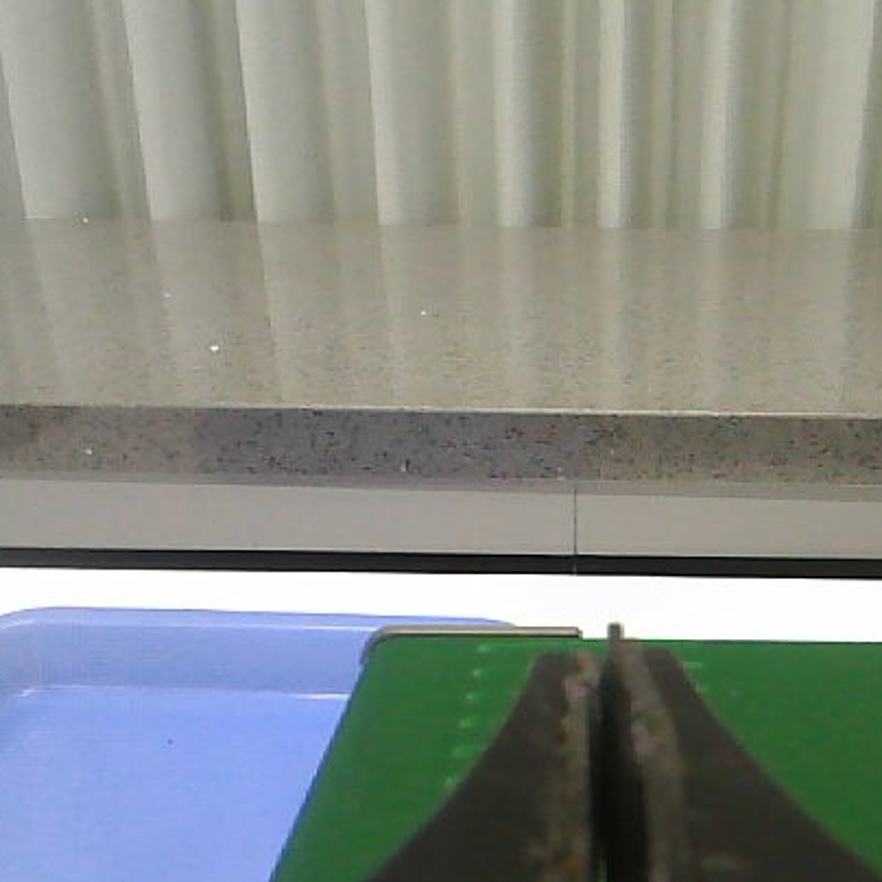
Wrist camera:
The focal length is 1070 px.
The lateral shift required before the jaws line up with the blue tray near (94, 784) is 18.8 cm left.
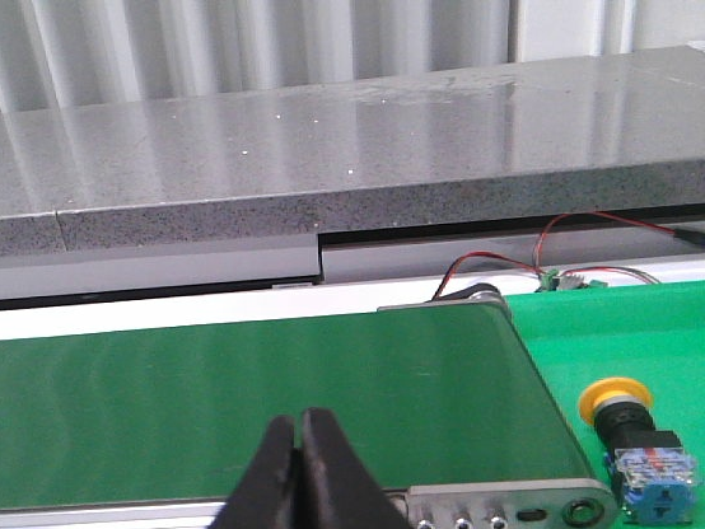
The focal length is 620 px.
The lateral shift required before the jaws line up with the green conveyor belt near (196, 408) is 5.2 cm left.
